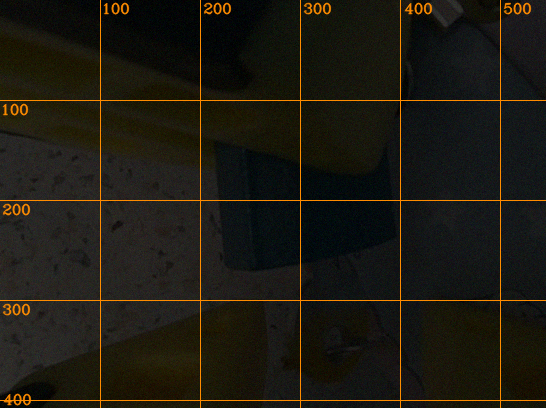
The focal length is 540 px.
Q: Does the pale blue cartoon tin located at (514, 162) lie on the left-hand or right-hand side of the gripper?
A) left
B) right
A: B)
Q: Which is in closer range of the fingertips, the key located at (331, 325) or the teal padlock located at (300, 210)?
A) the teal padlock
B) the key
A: B)
